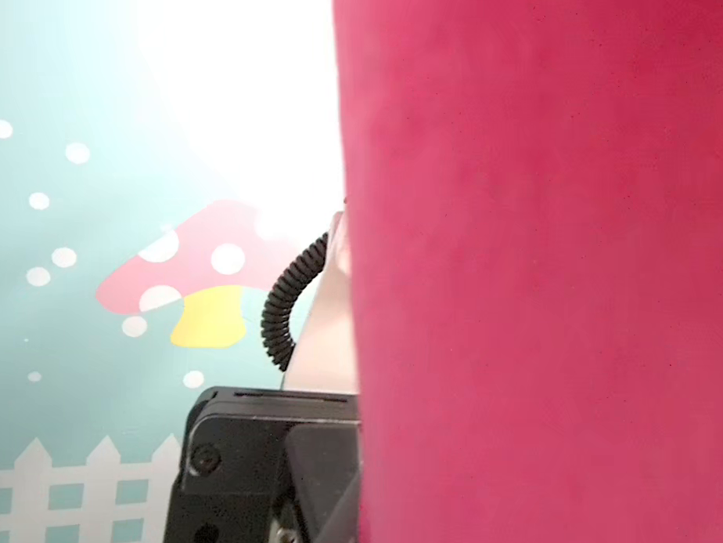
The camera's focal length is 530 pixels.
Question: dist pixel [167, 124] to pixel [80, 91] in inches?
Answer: approximately 2.8 inches

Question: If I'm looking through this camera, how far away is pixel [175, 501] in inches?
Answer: approximately 6.6 inches

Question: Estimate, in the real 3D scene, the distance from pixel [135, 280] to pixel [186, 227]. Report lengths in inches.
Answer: approximately 2.7 inches

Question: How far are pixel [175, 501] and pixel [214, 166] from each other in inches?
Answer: approximately 17.2 inches

